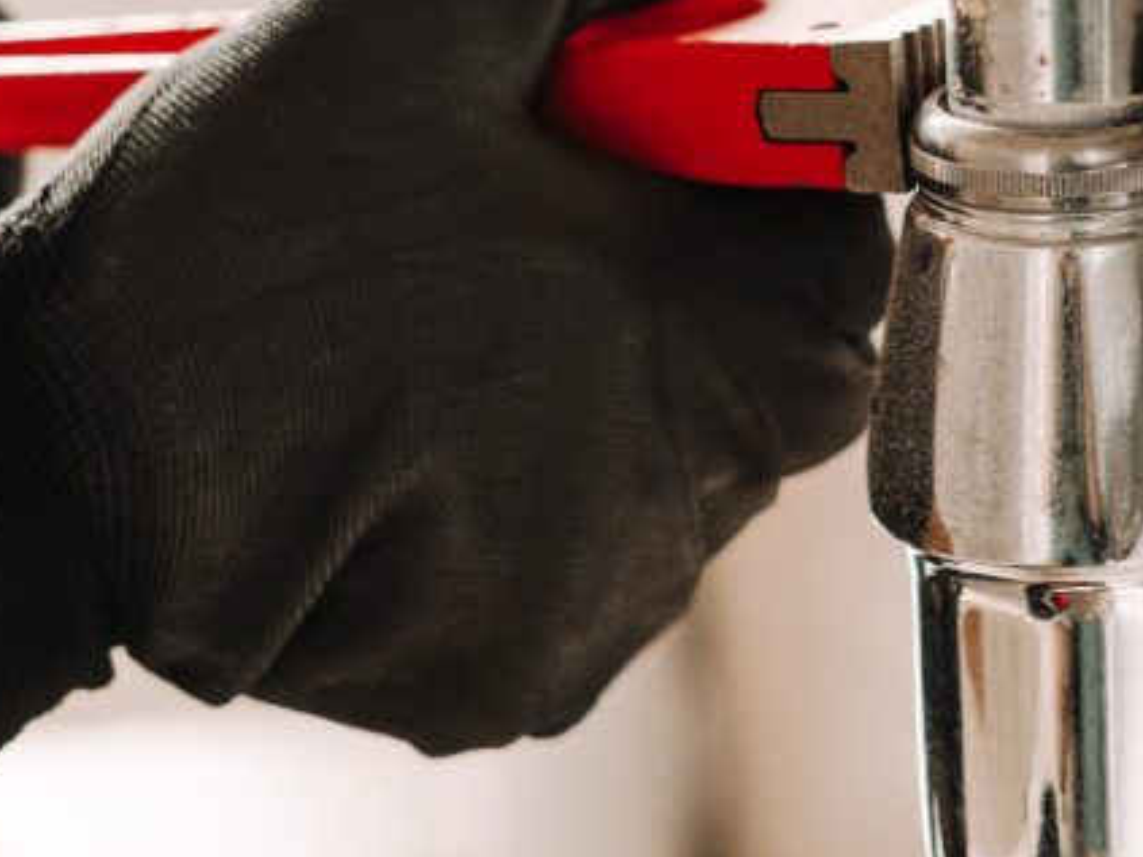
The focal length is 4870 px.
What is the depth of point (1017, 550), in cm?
69.6
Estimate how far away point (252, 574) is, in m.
0.80
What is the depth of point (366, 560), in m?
0.82
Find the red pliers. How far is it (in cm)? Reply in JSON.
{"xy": [606, 87], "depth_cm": 79.7}
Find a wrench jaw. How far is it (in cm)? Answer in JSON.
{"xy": [866, 104], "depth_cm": 73.9}
